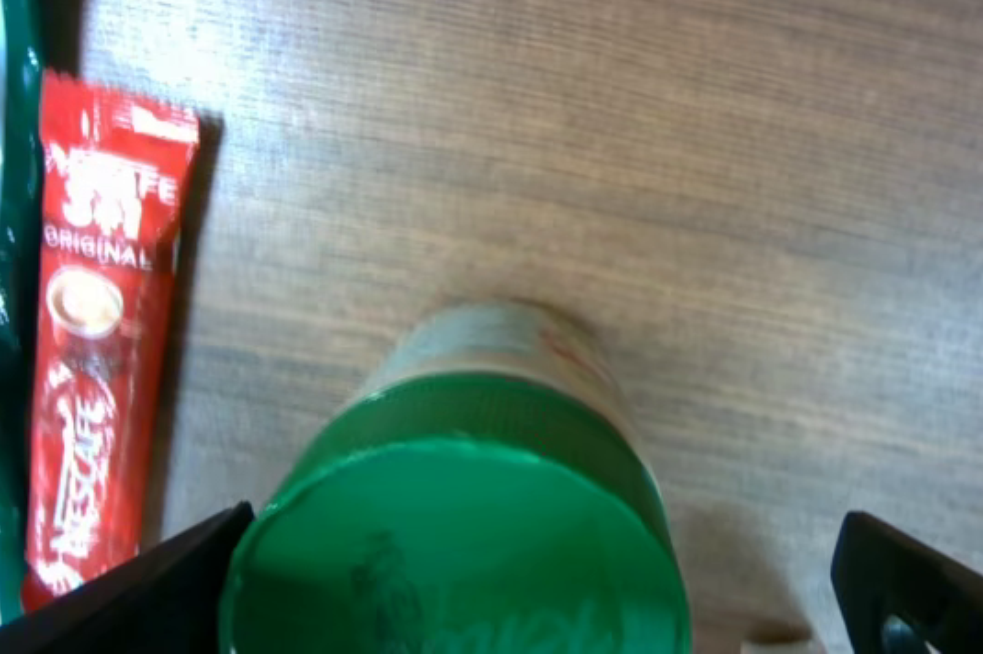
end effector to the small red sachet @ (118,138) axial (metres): 0.070
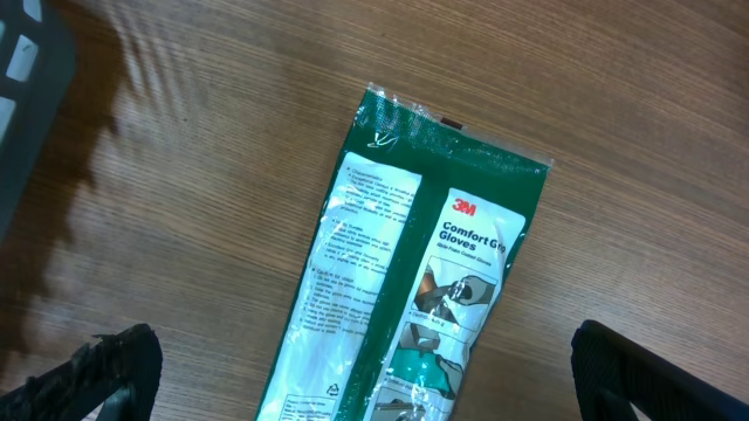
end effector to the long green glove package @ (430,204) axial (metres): 0.154
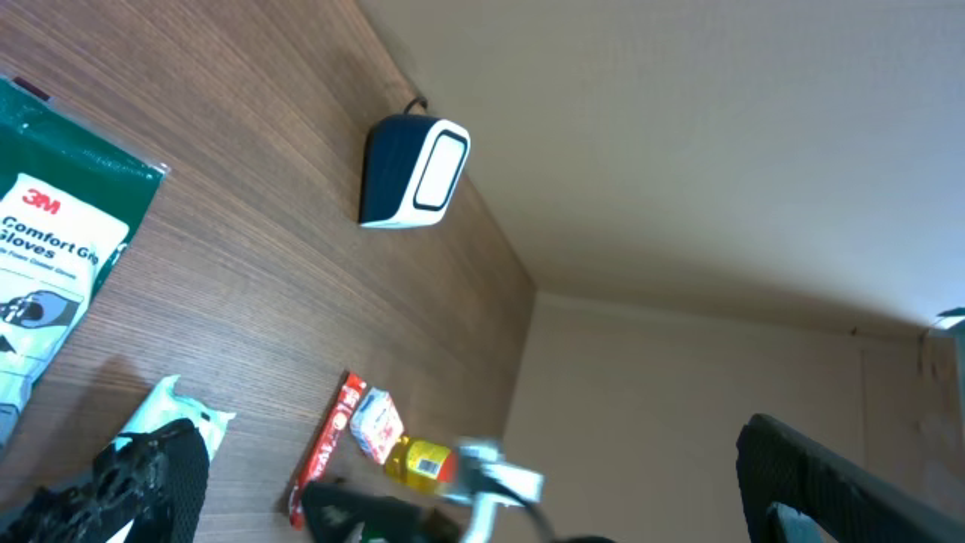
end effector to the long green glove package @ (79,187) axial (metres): 0.186
